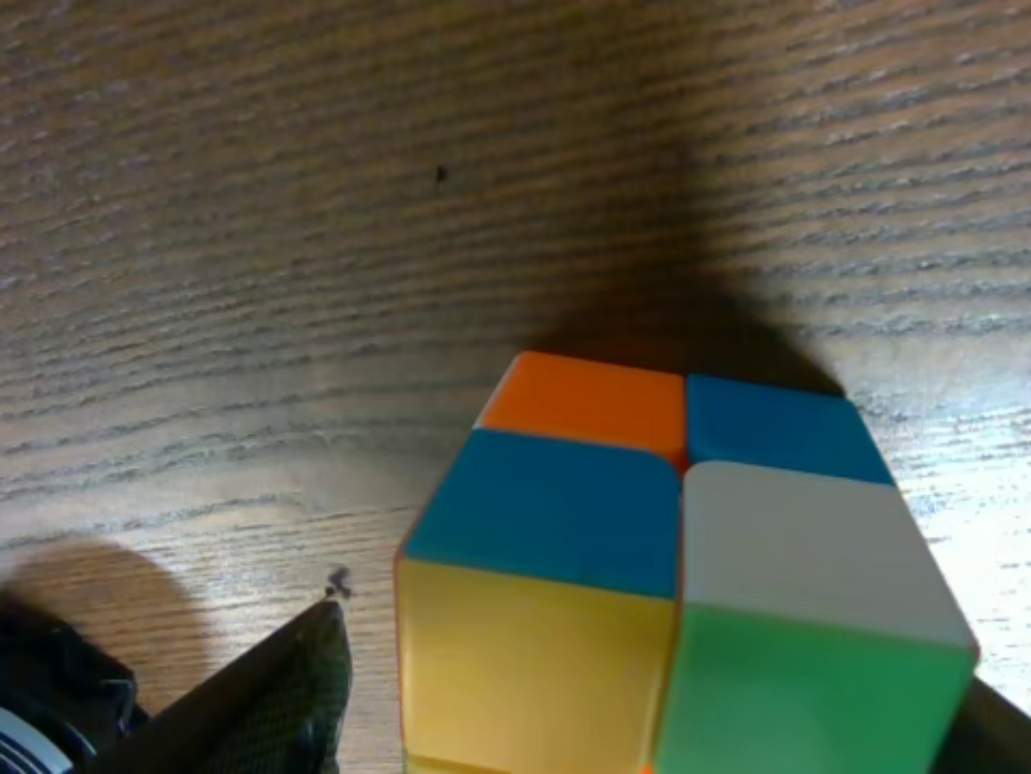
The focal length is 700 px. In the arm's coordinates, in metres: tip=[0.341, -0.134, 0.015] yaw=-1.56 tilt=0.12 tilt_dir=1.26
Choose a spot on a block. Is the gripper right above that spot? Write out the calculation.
Block: pixel (568, 398)
Going straight down, the gripper lands at: (591, 532)
Error right in the image ≈ -0.003 m
Error up in the image ≈ 0.031 m
Image right, in the arm's axes = (cos(yaw), sin(yaw)) = (cos(-1.56), sin(-1.56)) = (0.011, -1.000)
Image up, in the arm's axes = (-sin(yaw), cos(yaw)) = (1.000, 0.011)
Move = error right · image right + error up · image up = -0.003 · (0.011, -1.000) + 0.031 · (1.000, 0.011) = (0.031, 0.003) m
Target = tip + move = (0.341, -0.134) + (0.031, 0.003) = (0.372, -0.131) m
Distance to move = √(0.031² + 0.003²) = 0.031 m
Lined up (within 0.02 m)? 0.031 ≥ 0.02, so no
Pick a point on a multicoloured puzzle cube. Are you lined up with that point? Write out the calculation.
Multicoloured puzzle cube: pixel (681, 615)
Going straight down, the gripper lands at: (591, 532)
Error right in the image ≈ 0.012 m
Error up in the image ≈ 0.025 m (as if seen from straight overhead; perspective puts the point's pixel below the landing spot)
Image right, in the arm's axes = (cos(yaw), sin(yaw)) = (cos(-1.56), sin(-1.56)) = (0.011, -1.000)
Image up, in the arm's axes = (-sin(yaw), cos(yaw)) = (1.000, 0.011)
Move = error right · image right + error up · image up = 0.012 · (0.011, -1.000) + 0.025 · (1.000, 0.011) = (0.025, -0.012) m
Target = tip + move = (0.341, -0.134) + (0.025, -0.012) = (0.366, -0.146) m
Distance to move = √(0.025² + (-0.012)²) = 0.028 m
Lined up (within 0.02 m)? 0.028 ≥ 0.02, so no
